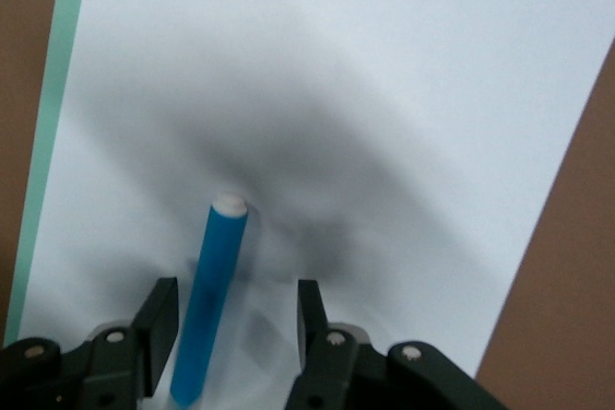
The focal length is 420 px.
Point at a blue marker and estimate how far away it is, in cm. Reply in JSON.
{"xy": [227, 217], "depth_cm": 17.3}
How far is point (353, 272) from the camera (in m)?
0.188
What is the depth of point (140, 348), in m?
0.116
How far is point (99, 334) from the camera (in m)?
0.118
